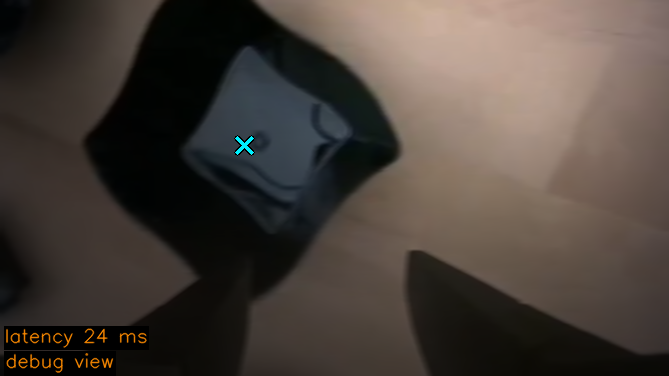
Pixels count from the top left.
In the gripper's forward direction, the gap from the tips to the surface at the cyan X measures 64 mm.
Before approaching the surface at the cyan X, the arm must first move 29 mm left and 18 mm up.
